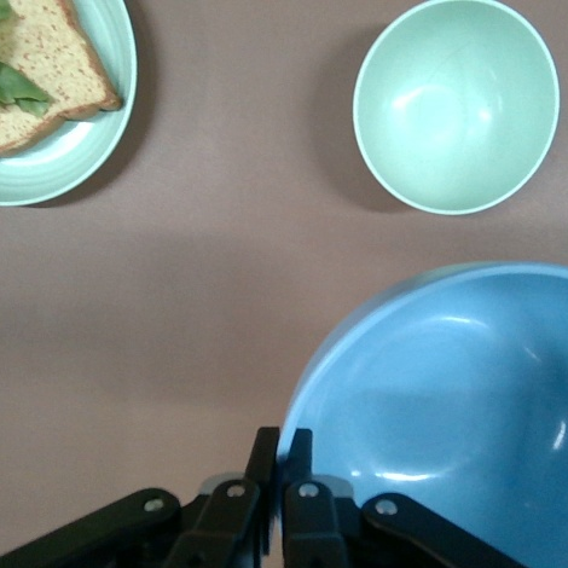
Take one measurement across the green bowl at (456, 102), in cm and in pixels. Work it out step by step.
Physical size ≈ 13.5 cm
Edge pixels: (353, 106), (558, 106)
Apparent size = 558 − 353 = 205 px
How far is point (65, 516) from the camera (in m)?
0.414
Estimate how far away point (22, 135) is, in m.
0.325
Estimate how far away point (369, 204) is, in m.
0.367
